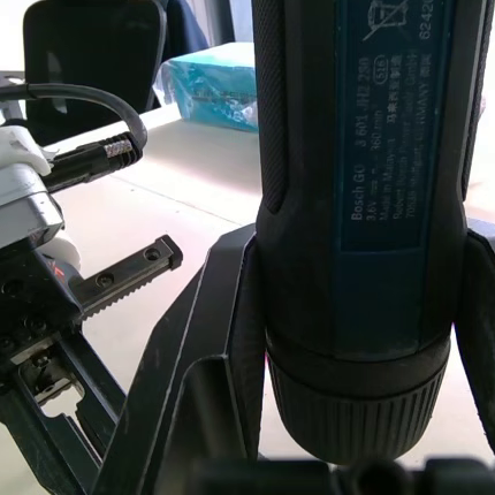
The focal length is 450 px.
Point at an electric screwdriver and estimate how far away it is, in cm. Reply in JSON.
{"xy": [371, 31], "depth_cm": 5.9}
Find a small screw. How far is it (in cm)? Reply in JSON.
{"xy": [105, 281], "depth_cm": 16.9}
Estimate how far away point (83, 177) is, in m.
0.158
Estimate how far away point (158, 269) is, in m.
0.181
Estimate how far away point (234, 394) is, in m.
0.062
